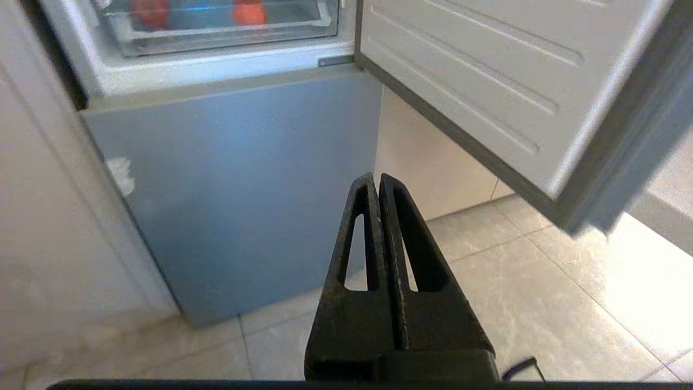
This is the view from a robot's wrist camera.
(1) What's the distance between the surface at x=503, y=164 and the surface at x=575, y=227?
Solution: 11.6 centimeters
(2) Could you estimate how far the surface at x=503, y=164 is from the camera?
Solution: 47.3 centimeters
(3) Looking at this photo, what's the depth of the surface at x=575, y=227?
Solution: 42.8 centimeters
